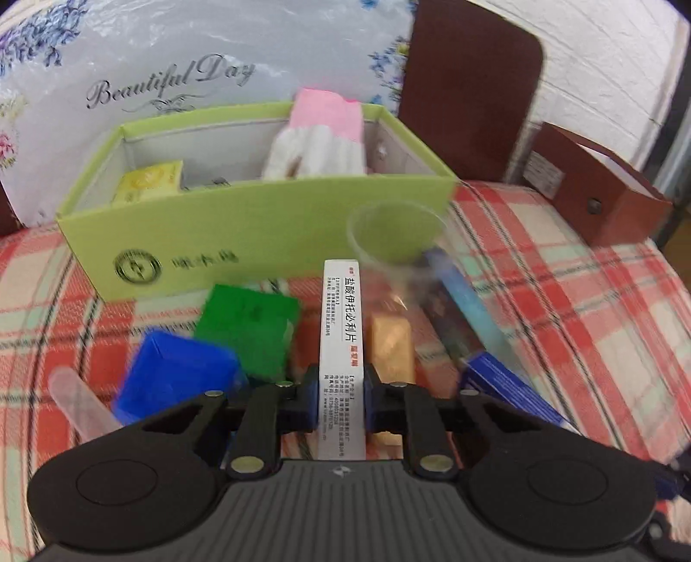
distance to the spot at (x=494, y=306) minus distance to the spot at (x=391, y=192) ... 6.2 cm
dist the spot at (x=248, y=218) to the spot at (x=494, y=306) ... 21.5 cm
true distance the spot at (x=102, y=104) to the spot at (x=315, y=333) ... 30.0 cm
straight-line distance the spot at (x=391, y=192) to the spot at (x=216, y=39) ... 21.9 cm
the spot at (x=248, y=218) distance to camera ... 18.9 cm
the spot at (x=550, y=350) distance from viewpoint ... 24.0 cm
the spot at (x=216, y=39) z-depth ... 20.6 cm
